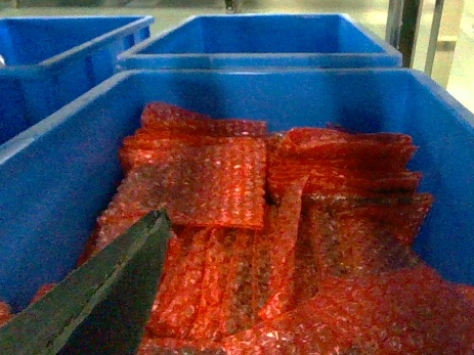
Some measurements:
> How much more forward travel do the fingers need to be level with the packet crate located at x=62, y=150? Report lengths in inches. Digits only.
7.4
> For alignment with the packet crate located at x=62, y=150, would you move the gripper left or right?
left
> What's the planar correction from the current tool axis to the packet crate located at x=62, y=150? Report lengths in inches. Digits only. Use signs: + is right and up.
(-7.7, -4.2)
